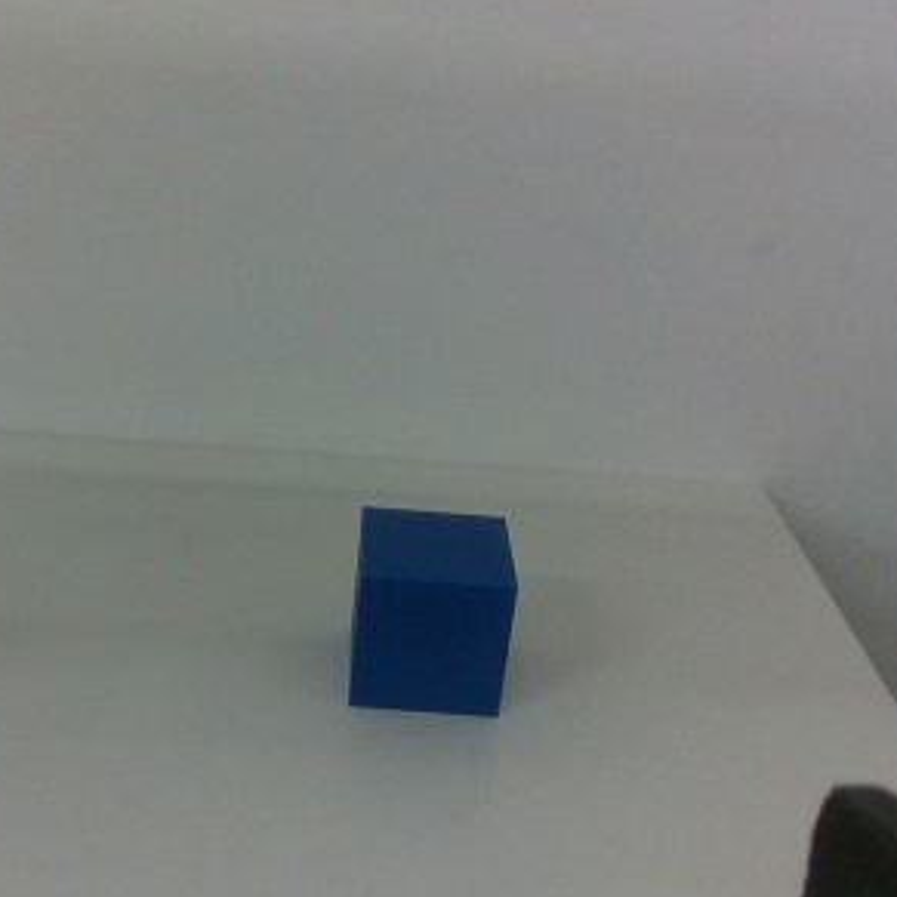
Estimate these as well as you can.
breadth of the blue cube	2 in.
